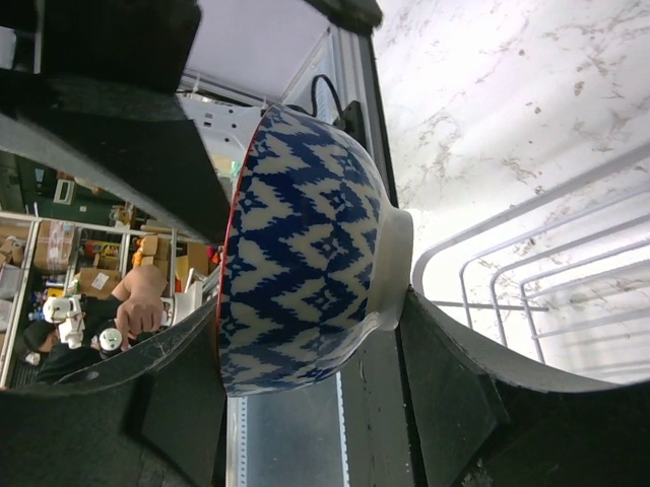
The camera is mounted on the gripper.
Input: Along the camera's optical axis, how much farther is the surface at column 74, row 56 than the surface at column 493, row 448 (metres)?
Output: approximately 0.07 metres
Input: is the camera less than 0.065 metres away from the surface at column 141, row 158
Output: no
Input: At what distance from the camera does the surface at column 170, row 333 appear (metres)?
Output: approximately 0.10 metres
Input: the surface at column 378, row 179 vs the surface at column 532, row 38, which is further away
Output: the surface at column 532, row 38
Input: how far away is the surface at column 425, row 213 from the camera in this shot
Answer in metres.
Output: approximately 0.44 metres
Input: What's the distance between the surface at column 378, row 179 and the surface at column 493, row 448 (metres)?
Output: approximately 0.10 metres
